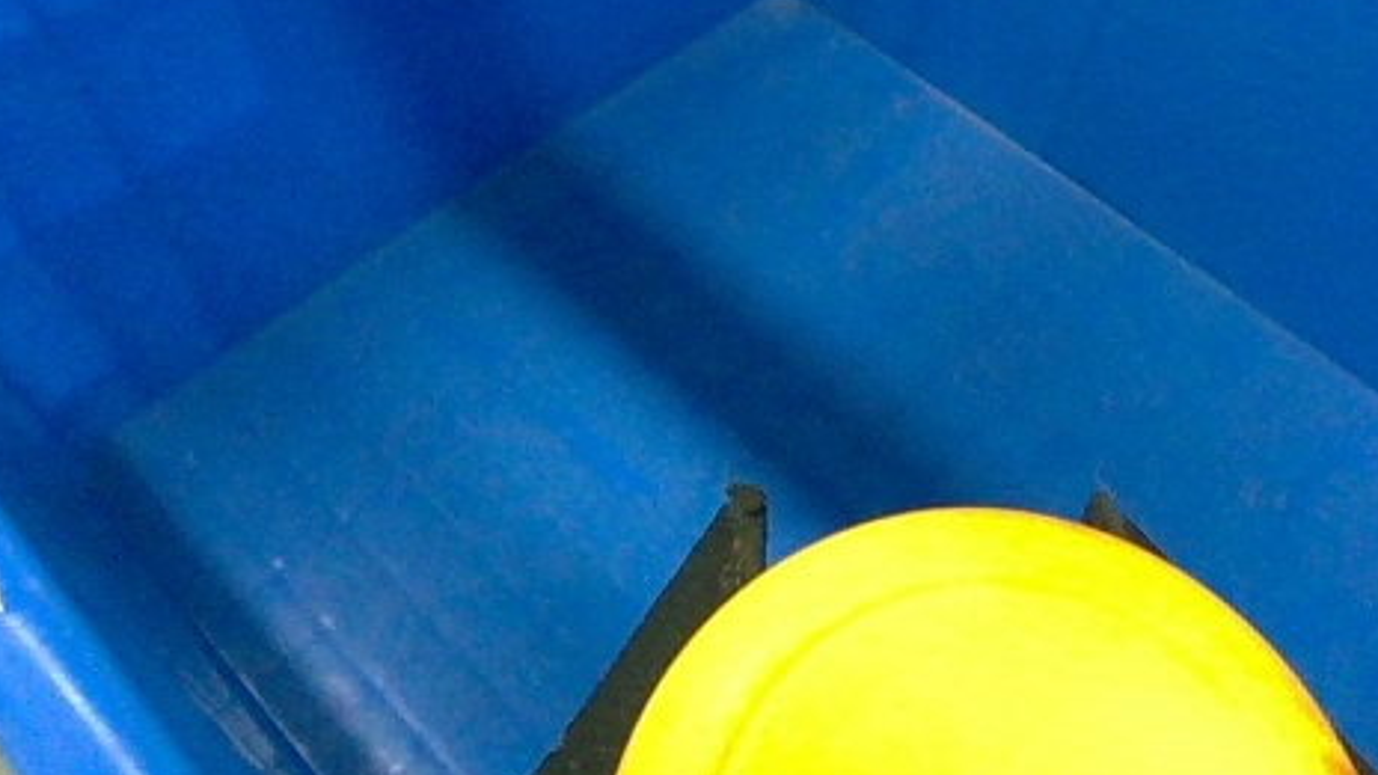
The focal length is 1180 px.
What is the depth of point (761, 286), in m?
0.396
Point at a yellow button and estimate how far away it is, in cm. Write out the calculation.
Position in the image: (999, 752)
Edges: (637, 734), (1334, 734)
Apparent span = 1334 - 637 = 697 px
Physical span ≈ 3.8 cm
Depth = focal length · physical span / apparent span = 1180 · 3.8 / 697 = 6.4 cm
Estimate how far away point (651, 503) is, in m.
0.349
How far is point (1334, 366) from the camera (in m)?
0.385
